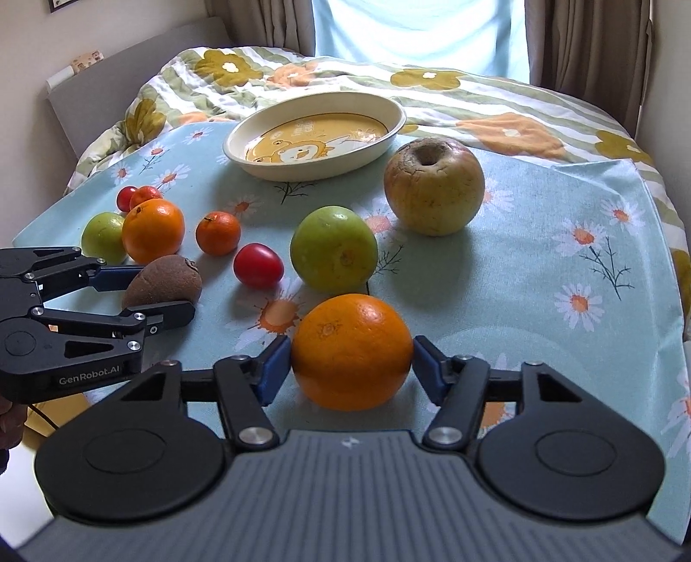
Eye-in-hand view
Prompt: From this vantage point, how far off is the kiwi at (171, 278) (metres)? Just the number.
Response: 0.186

Prompt: Give the depth of the wrinkled brown apple at (432, 178) relative to the camera. [metres] Just the number.
Response: 0.187

Prompt: Order the orange at (351, 356) and the flowered striped quilt at (502, 116) by distance to the camera: which is closest?
Response: orange

Prompt: Depth of the bowl at (310, 137) from the viewer (metres)? Just the number.
Response: 0.347

